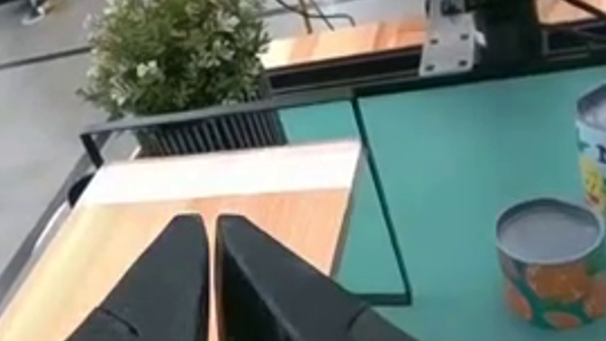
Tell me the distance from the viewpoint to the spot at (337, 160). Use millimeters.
That's 465 mm.

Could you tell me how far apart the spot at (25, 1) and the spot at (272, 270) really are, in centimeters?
Looks like 478.0 cm.

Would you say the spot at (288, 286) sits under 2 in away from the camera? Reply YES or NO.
NO

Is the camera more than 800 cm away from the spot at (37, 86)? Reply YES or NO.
NO

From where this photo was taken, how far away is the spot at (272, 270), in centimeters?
It's 8.7 cm away.

